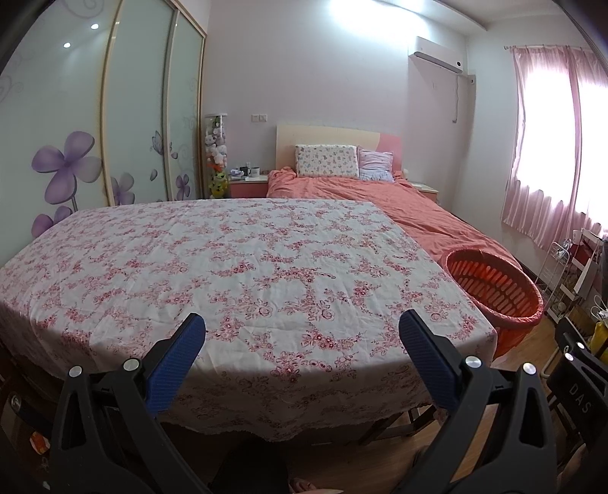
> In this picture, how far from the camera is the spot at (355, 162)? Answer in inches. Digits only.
93.7
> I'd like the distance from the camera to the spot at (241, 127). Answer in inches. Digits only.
92.1
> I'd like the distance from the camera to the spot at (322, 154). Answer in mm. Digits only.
2334
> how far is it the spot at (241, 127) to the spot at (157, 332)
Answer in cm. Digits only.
261.7
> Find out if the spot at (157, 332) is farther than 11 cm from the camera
yes
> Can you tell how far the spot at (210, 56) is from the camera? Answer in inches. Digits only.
73.5
